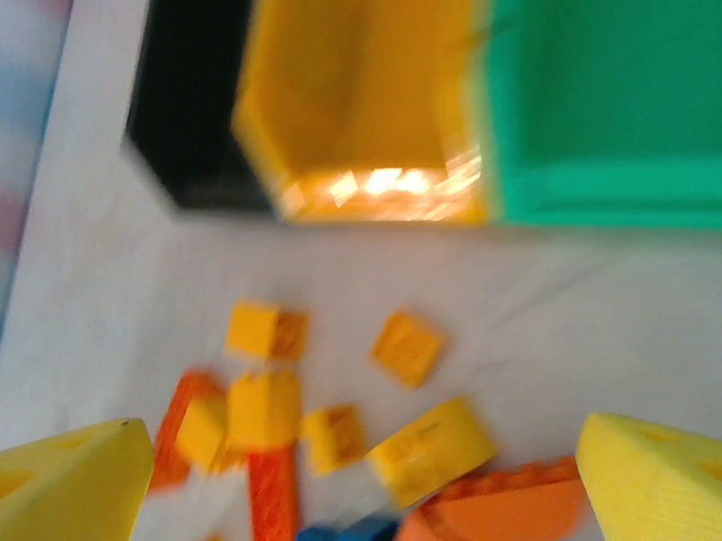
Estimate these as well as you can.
Okay, and how long is the yellow brick near (445, 444)? Answer in millimetres. A rough figure will do. Use a full sentence.
At its longest, the yellow brick near (445, 444) measures roughly 57 millimetres.

Of the yellow brick near (445, 444) and the yellow bin near (352, 126), which is a longer way from the camera? Use a full sentence.
In terms of distance to the camera, between the yellow brick near (445, 444) and the yellow bin near (352, 126) the larger belongs to the yellow bin.

how far is it the yellow bin near (352, 126) to the yellow brick near (445, 444)
Answer in millimetres. A rough figure will do. Use a full sentence.
From the yellow bin near (352, 126) to the yellow brick near (445, 444) it is 191 millimetres.

